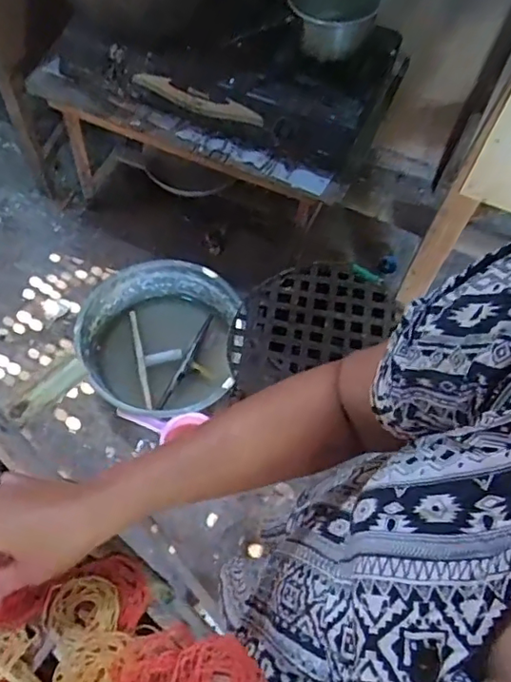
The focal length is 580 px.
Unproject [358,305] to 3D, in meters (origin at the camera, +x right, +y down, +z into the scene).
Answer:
(0.235, -0.080, 1.352)

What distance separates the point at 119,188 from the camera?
69.40 inches

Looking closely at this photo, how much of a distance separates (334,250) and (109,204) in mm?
711

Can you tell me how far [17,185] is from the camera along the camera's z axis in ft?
6.46

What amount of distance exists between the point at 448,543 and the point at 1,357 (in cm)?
148.8

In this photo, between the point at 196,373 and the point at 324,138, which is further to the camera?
the point at 196,373

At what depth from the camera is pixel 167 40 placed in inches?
49.39

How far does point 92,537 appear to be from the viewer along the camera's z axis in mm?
424

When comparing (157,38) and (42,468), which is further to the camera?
(157,38)

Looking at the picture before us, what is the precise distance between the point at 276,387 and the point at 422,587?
19.8cm

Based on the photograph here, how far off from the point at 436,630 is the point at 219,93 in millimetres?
1169

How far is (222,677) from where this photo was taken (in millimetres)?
447

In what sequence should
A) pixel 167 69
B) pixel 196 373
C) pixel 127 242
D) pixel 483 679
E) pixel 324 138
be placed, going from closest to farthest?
pixel 483 679
pixel 324 138
pixel 167 69
pixel 196 373
pixel 127 242

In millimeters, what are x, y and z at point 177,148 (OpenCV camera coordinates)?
(-179, -438, 1340)

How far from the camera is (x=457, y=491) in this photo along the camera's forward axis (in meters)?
0.31

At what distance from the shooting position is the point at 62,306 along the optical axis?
5.410 feet

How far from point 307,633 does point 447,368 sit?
0.856 feet

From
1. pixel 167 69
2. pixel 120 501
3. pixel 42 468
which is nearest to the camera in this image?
pixel 120 501

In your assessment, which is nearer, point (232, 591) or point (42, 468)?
point (42, 468)

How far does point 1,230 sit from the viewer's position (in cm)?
175.8

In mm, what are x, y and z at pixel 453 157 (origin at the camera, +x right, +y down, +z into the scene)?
(504, -468, 1518)

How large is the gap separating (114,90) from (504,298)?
4.195 feet

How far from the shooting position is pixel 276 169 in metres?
1.27
